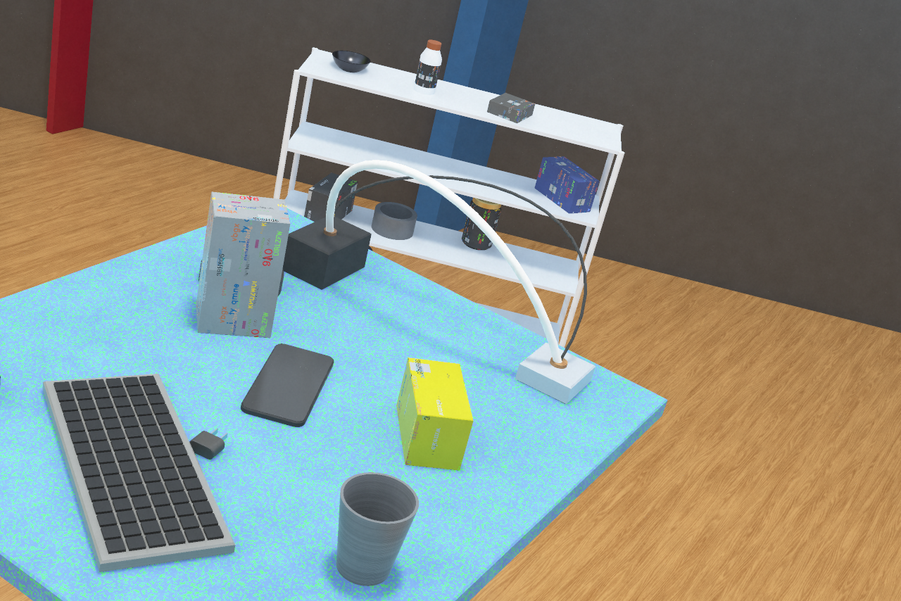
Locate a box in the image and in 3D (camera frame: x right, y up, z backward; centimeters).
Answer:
[241, 264], at (-25.8, 4.4, -147.2)

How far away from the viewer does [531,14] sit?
384.3 cm

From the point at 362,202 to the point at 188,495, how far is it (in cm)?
300.5

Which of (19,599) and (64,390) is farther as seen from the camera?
(19,599)

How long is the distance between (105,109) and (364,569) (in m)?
3.332

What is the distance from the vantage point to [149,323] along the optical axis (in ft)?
4.929

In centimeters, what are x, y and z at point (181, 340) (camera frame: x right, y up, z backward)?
(-33.4, -5.0, -148.4)

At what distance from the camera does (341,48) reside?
3965mm

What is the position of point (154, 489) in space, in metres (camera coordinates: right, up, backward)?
(-0.299, -0.191, -1.203)

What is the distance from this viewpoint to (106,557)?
1110 millimetres

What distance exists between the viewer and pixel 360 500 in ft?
3.907

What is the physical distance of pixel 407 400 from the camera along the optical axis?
4.568 feet

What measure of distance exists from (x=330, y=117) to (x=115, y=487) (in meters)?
2.998

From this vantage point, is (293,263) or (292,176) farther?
(292,176)

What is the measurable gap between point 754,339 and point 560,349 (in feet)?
7.980

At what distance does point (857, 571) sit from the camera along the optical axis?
290.5 centimetres

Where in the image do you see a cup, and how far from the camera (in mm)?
(369,538), 1132 mm

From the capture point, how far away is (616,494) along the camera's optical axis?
2967 millimetres

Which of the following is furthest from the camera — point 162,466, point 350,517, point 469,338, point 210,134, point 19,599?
point 210,134
